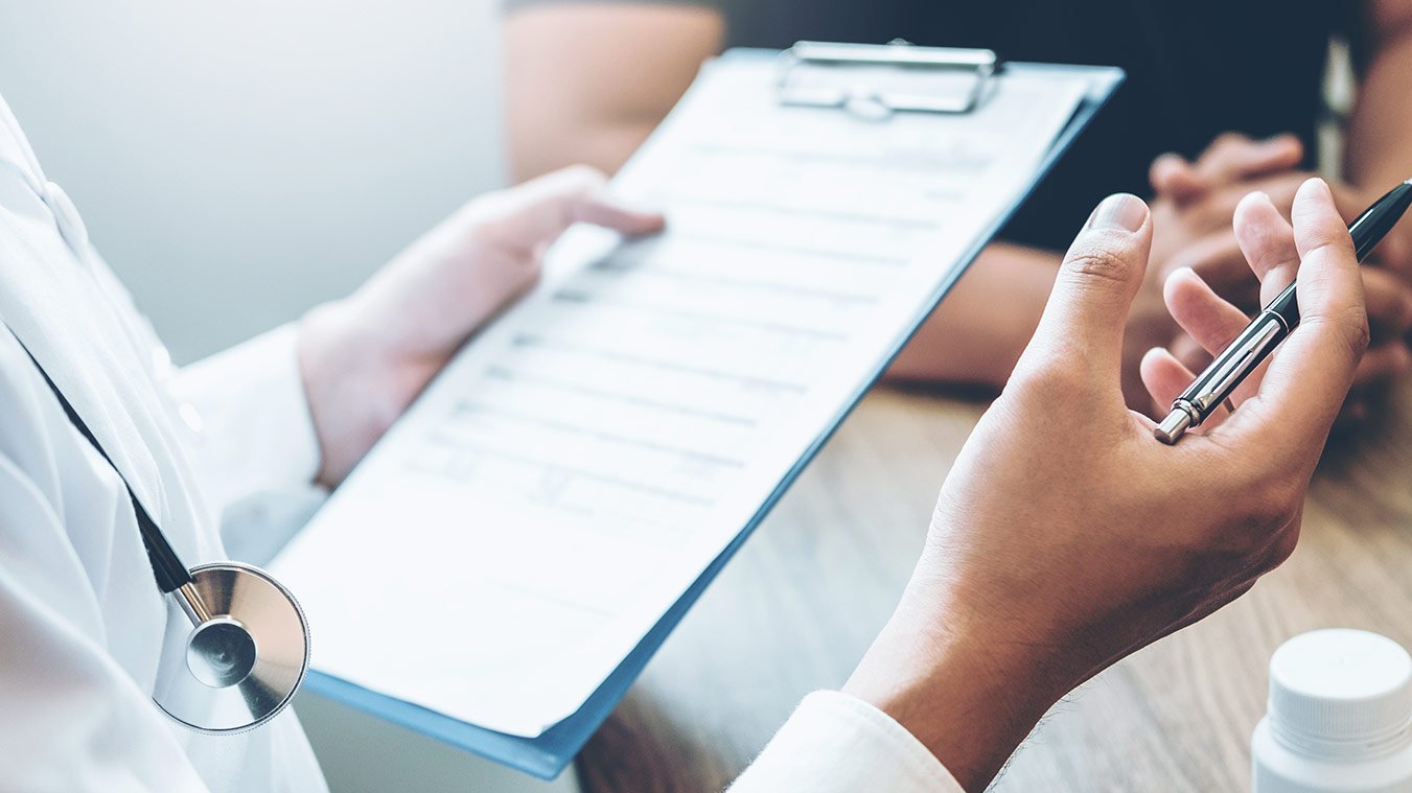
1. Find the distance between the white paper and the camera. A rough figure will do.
640 mm
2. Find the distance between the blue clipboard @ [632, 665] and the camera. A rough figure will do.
541 mm
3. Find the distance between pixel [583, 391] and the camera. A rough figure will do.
659 mm
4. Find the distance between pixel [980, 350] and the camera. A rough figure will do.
851 mm
